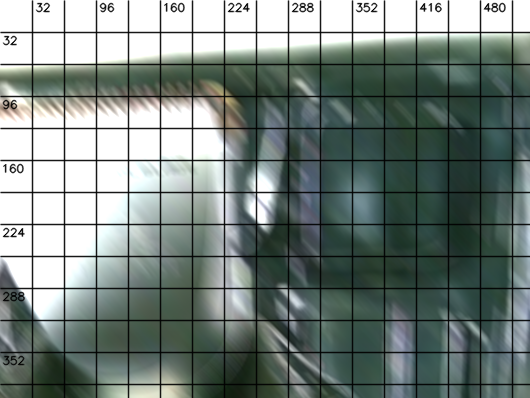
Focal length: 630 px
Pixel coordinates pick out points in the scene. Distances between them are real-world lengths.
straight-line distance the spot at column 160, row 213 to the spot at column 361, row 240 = 10.3 cm
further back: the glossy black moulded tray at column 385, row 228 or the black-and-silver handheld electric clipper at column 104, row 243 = the glossy black moulded tray
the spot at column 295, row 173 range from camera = 19.4 cm
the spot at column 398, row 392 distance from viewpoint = 20.1 cm
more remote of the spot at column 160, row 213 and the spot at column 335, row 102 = the spot at column 335, row 102
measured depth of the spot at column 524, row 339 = 18.7 cm
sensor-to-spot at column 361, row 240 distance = 19.6 cm
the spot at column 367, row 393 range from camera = 20.2 cm
